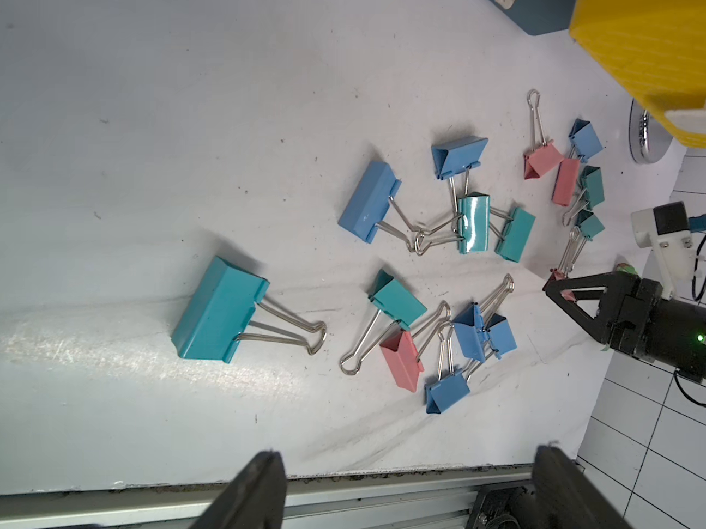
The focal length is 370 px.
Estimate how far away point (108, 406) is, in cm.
19.6
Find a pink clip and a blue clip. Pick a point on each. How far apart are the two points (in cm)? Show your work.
Pink clip: at (397, 347), depth ≈ 30.8 cm
Blue clip: at (378, 184), depth ≈ 26.0 cm
Difference in the image plane ≈ 12.0 cm
Depth difference = 30.8 − 26.0 = 4.8 cm
Straight-line distance = √(difference in the image plane² + depth difference²) = √(12.0² + 4.8²) = 12.9 cm
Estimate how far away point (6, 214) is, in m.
0.157
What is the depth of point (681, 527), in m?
0.649
